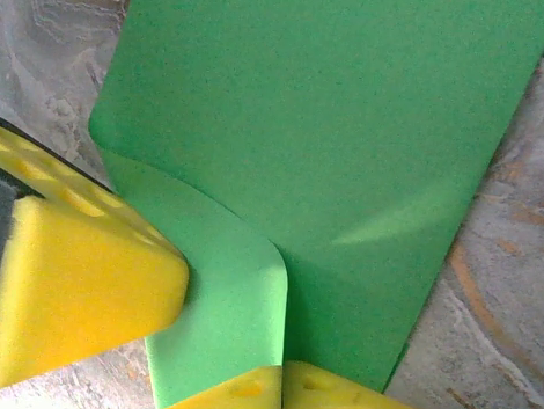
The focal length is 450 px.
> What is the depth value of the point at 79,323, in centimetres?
8.5
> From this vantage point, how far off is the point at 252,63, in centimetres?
10.2
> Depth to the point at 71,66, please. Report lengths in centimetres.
13.9
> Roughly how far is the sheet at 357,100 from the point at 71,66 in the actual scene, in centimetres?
9.5
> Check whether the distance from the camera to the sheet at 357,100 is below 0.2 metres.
yes
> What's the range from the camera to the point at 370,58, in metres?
0.087
